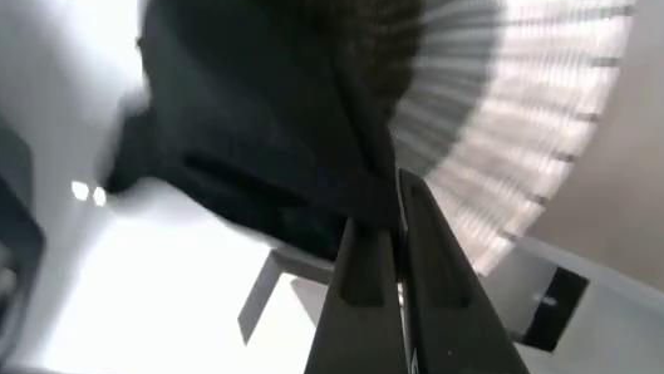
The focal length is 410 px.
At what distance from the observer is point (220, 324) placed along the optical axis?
778 mm

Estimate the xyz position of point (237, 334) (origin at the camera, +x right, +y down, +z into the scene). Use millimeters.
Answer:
(-181, 287, 796)

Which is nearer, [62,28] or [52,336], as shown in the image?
[62,28]

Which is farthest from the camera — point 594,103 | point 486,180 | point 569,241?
point 569,241

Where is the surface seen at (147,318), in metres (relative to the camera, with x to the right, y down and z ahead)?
(-0.324, 0.231, 0.728)

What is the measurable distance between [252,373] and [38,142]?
22.19 inches

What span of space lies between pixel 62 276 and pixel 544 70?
0.741 meters

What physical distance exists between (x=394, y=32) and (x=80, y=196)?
0.544 metres

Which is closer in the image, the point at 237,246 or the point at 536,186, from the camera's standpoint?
the point at 536,186

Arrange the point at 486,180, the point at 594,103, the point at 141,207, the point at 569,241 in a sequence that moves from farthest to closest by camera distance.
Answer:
the point at 569,241
the point at 141,207
the point at 486,180
the point at 594,103

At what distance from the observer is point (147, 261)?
0.706 meters

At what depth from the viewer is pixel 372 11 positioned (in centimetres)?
63.1

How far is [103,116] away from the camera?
62.8 centimetres

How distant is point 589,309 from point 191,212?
0.972 m

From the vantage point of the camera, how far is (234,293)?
0.776 meters

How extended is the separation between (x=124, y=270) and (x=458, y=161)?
1.887 ft

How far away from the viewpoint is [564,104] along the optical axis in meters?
0.345

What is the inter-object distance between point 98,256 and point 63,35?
1.105ft

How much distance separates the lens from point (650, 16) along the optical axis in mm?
871

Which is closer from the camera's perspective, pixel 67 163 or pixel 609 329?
pixel 67 163

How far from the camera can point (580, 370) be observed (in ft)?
3.063

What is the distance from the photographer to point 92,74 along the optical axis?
0.609 meters

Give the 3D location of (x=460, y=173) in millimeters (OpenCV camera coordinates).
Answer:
(137, -14, 427)
